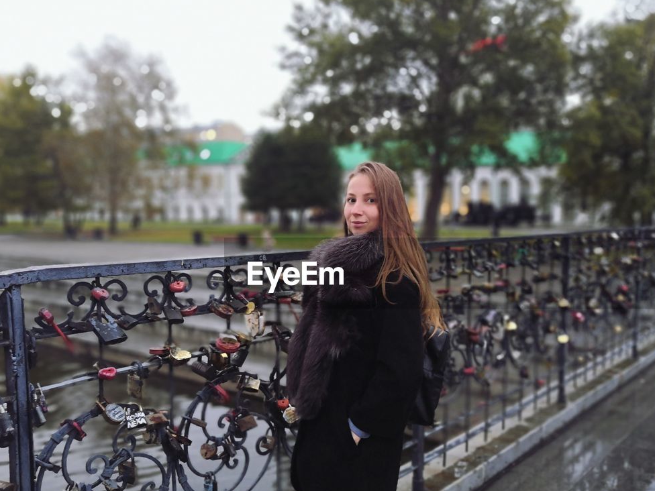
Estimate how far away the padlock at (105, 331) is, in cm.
208.2
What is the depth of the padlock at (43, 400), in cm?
192.9
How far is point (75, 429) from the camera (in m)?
2.06
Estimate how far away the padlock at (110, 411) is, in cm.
215.8
